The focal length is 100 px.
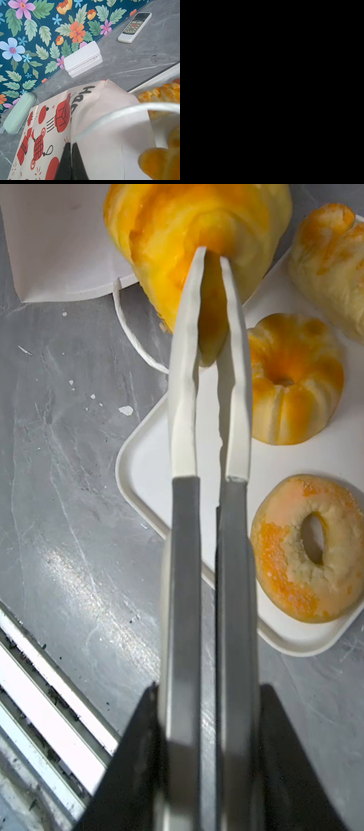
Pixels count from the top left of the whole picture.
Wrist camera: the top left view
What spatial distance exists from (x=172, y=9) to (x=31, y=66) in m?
0.564

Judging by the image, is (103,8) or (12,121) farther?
(103,8)

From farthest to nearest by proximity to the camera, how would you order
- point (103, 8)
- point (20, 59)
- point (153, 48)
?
1. point (103, 8)
2. point (20, 59)
3. point (153, 48)

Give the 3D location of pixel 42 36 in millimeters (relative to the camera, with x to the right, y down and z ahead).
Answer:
(-191, -196, 372)

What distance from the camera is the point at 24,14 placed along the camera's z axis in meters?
0.305

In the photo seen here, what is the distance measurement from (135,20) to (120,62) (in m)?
0.175

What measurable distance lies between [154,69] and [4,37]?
0.497m

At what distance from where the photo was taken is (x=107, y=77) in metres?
0.362

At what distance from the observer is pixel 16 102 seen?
0.498 meters

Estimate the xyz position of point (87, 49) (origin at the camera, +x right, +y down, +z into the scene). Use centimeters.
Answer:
(-1.3, -14.1, 38.2)

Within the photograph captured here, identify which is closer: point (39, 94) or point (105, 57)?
point (105, 57)

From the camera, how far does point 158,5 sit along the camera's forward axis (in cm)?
43.6

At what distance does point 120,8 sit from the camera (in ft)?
1.493

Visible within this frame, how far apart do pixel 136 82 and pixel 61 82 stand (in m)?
0.280

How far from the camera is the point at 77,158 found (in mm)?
71

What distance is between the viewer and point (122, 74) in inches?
13.76

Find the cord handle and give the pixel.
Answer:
(136,107)

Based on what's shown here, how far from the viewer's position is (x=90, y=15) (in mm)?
414
